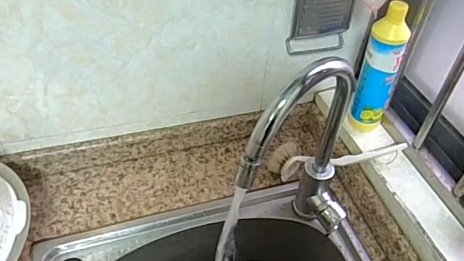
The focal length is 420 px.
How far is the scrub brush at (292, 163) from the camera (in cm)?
72.5
